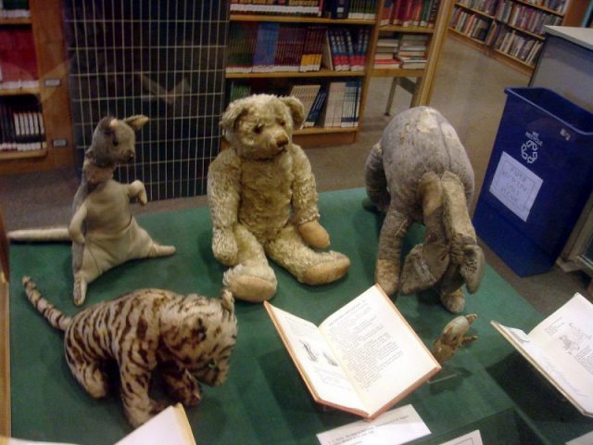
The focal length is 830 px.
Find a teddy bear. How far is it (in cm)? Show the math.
Location: (267, 202)
Edges: (254, 95), (274, 293)
Apparent size = √((274 − 254)² + (293 − 95)²) = 199 px
Physical size ≈ 37.5 cm
Distance = focal length × physical size / apparent size = 830 × 37.5 / 199 = 156.4 cm
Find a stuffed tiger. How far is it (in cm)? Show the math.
Location: (146, 343)
Edges: (37, 310), (232, 349)
Apparent size = √((232 − 37)² + (349 − 310)²) = 199 px
Physical size ≈ 29.3 cm
Distance = focal length × physical size / apparent size = 830 × 29.3 / 199 = 122.2 cm
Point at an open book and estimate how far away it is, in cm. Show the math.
Location: (357, 354)
Edges: (281, 336), (435, 373)
Apparent size = √((435 − 281)² + (373 − 336)²) = 158 px
Physical size ≈ 26.4 cm
Distance = focal length × physical size / apparent size = 830 × 26.4 / 158 = 138.7 cm
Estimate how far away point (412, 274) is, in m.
1.547
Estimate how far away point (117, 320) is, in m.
1.237
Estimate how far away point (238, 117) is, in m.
1.484
